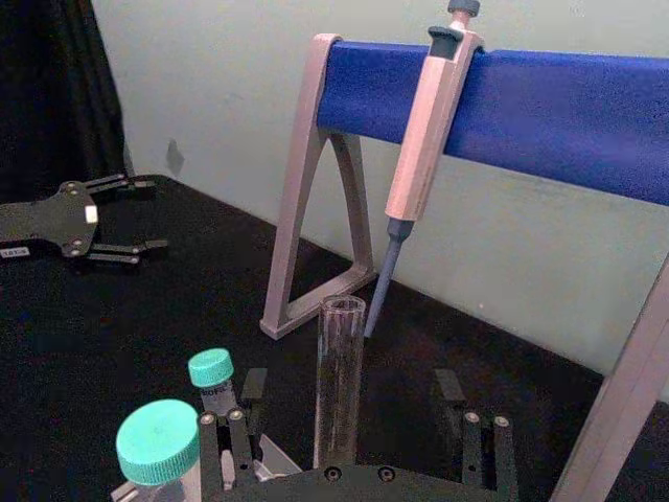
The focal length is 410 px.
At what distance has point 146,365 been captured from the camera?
0.376 m

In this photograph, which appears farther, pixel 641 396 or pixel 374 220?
pixel 374 220

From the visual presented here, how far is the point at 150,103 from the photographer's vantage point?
2.550 ft

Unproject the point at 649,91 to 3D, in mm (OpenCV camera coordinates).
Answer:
(159, -80, 204)

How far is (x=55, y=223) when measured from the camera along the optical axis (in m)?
0.329

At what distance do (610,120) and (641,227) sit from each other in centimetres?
15.9

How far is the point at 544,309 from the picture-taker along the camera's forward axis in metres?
0.404

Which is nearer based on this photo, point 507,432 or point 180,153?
point 507,432

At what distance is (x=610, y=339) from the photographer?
1.221ft

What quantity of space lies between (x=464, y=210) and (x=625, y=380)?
23.2cm

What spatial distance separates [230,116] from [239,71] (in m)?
0.075

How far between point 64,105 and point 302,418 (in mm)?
837

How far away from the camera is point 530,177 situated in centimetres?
36.9

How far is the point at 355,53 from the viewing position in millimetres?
315

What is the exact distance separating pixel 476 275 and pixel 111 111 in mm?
810

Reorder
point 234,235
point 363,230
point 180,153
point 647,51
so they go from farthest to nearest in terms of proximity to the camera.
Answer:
point 180,153, point 234,235, point 363,230, point 647,51

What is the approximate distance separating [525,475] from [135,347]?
1.154 ft

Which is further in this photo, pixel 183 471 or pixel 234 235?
pixel 234 235

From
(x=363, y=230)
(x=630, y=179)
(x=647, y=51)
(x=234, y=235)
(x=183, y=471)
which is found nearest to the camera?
(x=183, y=471)

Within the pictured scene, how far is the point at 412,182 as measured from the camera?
0.867ft

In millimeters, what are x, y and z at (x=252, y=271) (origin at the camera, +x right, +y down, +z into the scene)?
(-101, 25, 523)

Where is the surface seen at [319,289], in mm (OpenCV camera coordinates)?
(-14, 43, 467)

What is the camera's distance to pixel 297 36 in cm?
48.8
